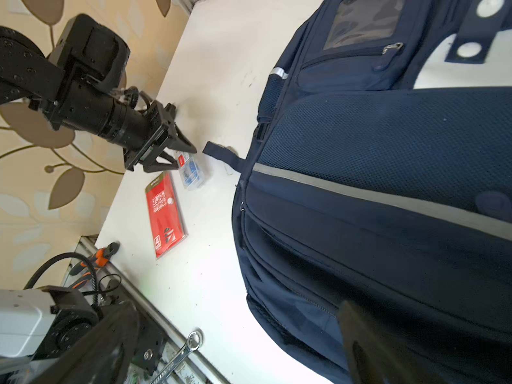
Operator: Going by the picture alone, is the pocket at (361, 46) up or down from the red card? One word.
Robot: up
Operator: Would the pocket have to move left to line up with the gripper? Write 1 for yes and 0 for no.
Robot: 1
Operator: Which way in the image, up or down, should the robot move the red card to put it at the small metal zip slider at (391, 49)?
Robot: up
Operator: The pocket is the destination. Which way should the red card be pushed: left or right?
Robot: right
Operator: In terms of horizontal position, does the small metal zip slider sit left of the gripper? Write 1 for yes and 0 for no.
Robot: 0
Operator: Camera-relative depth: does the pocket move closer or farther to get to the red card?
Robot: farther
